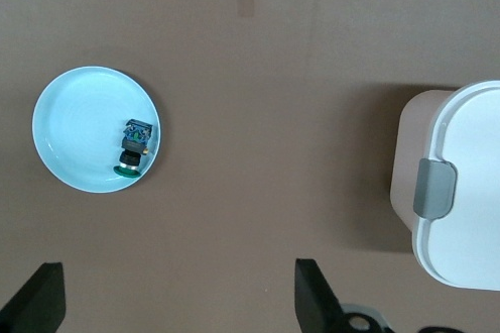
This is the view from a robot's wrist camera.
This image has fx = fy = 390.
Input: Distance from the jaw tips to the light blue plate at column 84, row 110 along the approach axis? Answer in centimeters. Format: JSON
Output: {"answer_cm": 40.8}
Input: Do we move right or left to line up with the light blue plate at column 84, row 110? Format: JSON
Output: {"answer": "left"}
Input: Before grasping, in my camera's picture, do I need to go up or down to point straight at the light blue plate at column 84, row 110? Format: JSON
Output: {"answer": "up"}
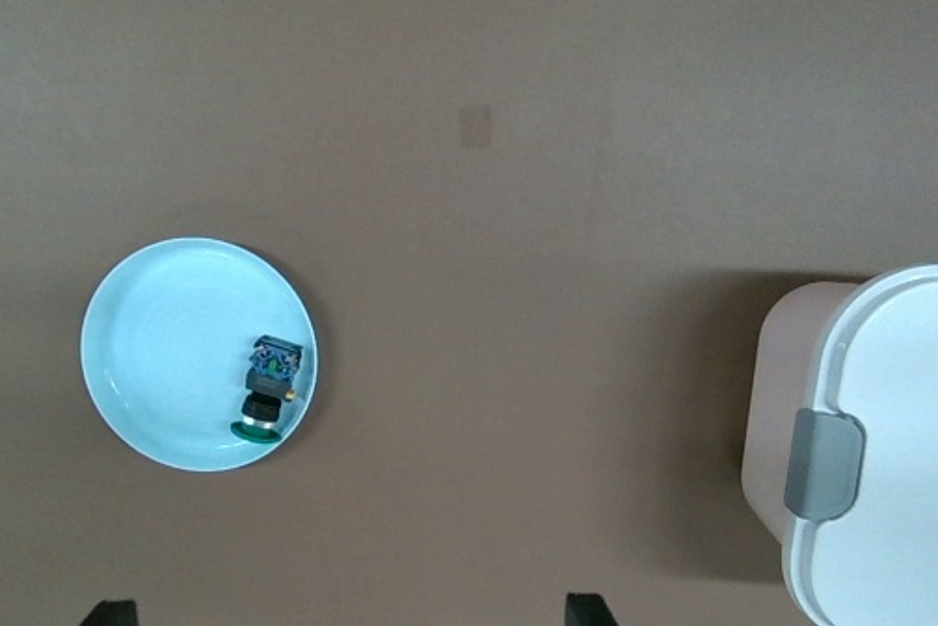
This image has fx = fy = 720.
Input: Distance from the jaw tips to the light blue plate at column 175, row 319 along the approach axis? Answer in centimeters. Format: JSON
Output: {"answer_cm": 40.8}
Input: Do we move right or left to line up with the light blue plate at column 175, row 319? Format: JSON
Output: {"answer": "left"}
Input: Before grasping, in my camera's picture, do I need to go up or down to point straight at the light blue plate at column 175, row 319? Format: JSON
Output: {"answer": "up"}
